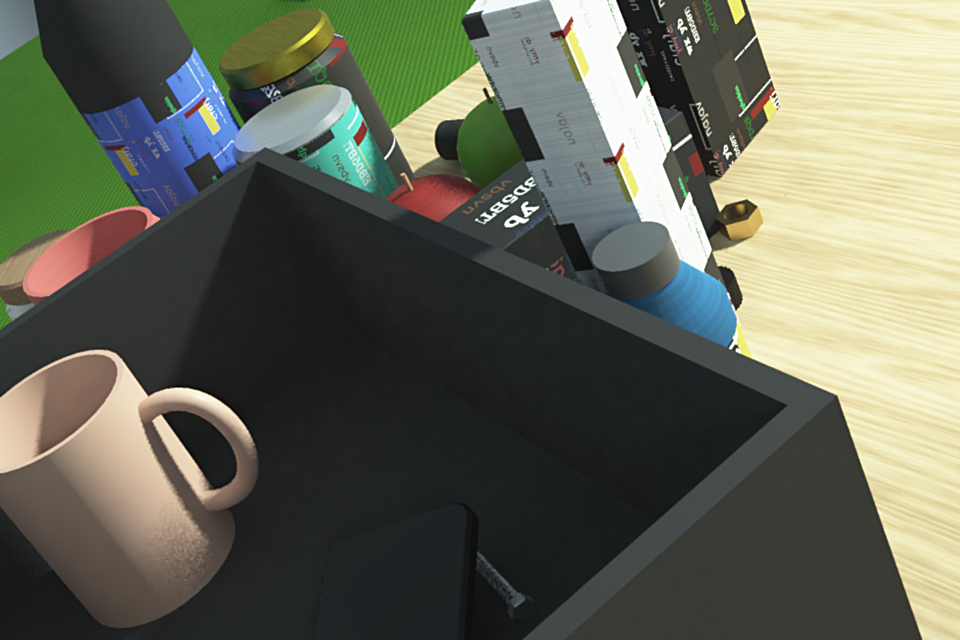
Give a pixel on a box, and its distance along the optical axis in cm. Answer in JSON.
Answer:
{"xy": [585, 124], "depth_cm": 51.1}

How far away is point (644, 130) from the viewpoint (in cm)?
54.1

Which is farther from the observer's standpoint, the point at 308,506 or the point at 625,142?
the point at 308,506

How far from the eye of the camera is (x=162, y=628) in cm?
60.9

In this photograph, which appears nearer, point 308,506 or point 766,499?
point 766,499

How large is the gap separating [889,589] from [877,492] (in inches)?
3.79

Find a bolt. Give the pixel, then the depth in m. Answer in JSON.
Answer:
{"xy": [505, 590], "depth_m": 0.528}

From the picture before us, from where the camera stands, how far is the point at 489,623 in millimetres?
527

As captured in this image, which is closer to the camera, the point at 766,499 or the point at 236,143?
the point at 766,499

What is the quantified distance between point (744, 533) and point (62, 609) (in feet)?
1.326

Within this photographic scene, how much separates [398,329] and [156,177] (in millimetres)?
200

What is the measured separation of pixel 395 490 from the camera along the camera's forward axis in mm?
619

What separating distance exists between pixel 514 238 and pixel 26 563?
299 millimetres

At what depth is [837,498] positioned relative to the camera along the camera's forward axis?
1.266 feet

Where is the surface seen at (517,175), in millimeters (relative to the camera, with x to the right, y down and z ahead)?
(19, -72, 666)

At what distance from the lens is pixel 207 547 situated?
62.1 cm

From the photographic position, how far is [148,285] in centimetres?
67.2

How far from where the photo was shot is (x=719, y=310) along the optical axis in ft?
1.626

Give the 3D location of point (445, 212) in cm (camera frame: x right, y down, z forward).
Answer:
(-1.8, -5.5, 69.2)
